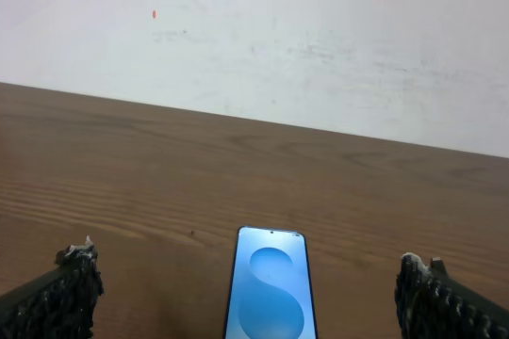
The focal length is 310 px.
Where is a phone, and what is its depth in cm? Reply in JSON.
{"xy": [271, 307], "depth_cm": 26.0}
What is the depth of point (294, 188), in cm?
43.0
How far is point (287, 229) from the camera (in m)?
0.359
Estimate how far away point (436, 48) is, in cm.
53.7
